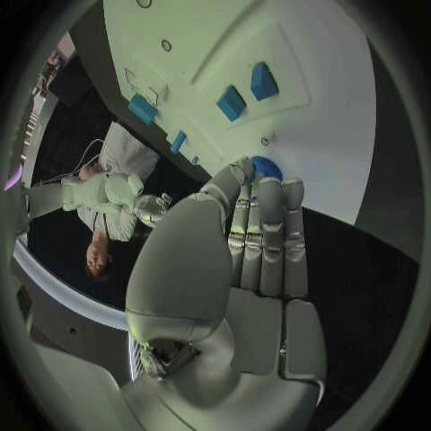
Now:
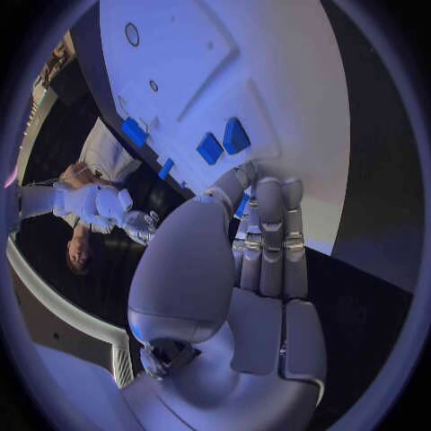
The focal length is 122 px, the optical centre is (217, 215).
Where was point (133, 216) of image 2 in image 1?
[144, 200]
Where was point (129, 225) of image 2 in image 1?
[141, 210]
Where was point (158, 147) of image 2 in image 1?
[167, 123]
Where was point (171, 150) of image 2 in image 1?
[183, 121]
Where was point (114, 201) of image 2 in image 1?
[124, 186]
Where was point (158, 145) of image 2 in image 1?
[167, 119]
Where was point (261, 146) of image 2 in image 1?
[290, 95]
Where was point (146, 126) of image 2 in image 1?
[156, 95]
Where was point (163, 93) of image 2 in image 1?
[178, 50]
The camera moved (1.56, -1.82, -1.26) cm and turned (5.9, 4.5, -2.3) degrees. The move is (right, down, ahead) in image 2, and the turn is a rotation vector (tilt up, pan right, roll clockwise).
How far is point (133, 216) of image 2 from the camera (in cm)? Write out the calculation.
In image 1: (144, 200)
Lens distortion: too large to triangulate
Estimated depth ≈ 34.1 cm
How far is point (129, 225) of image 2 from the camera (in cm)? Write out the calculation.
In image 1: (141, 210)
Lens distortion: too large to triangulate
Estimated depth ≈ 32.5 cm
